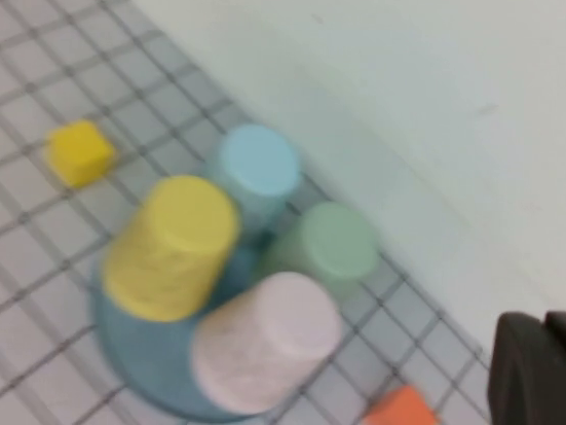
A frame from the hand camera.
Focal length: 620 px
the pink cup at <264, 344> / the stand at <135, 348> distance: 14.9 cm
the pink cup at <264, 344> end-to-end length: 11.0 cm
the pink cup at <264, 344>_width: 6.9 cm
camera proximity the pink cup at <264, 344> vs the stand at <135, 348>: the pink cup
